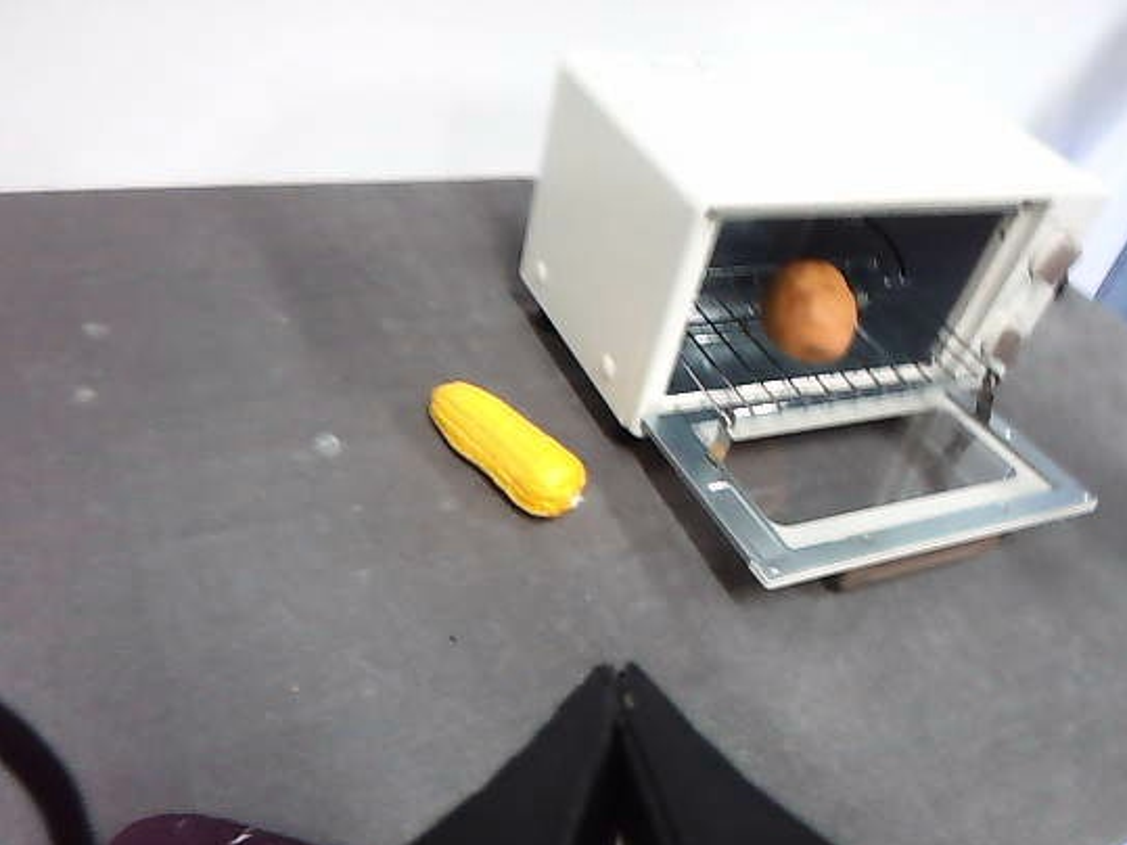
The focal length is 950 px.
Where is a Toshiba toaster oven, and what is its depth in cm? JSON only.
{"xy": [695, 178], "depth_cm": 53.8}
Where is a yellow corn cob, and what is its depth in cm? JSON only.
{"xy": [538, 471], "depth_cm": 57.9}
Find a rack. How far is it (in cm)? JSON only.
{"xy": [764, 377], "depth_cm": 72.9}
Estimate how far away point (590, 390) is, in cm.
71.1
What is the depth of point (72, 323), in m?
0.635
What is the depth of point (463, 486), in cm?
60.8
